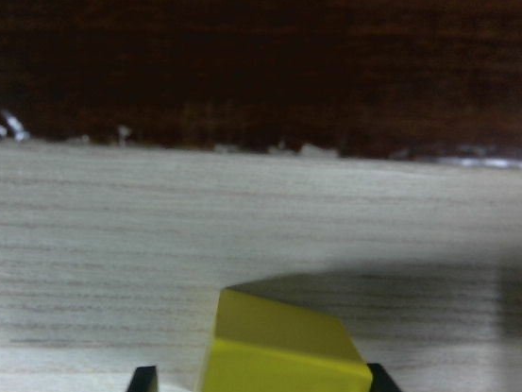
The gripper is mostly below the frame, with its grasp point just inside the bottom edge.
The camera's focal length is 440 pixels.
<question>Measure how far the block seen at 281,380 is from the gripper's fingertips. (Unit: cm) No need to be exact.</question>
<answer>3 cm</answer>
